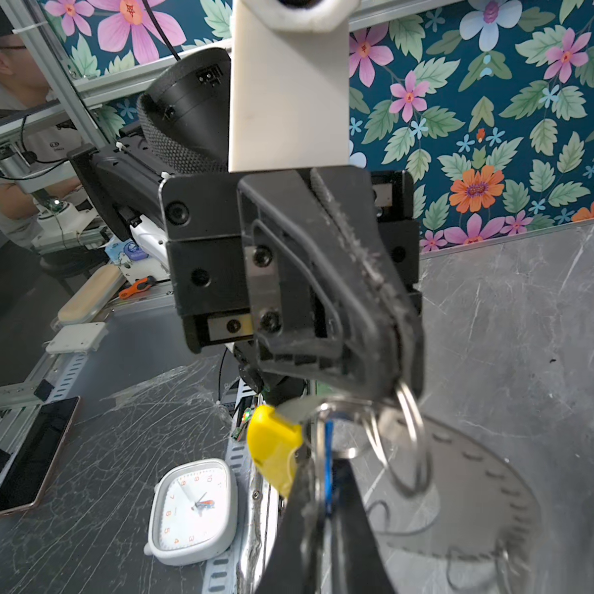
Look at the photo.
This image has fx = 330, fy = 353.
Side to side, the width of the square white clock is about 102 millimetres.
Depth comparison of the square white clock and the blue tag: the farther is the square white clock.
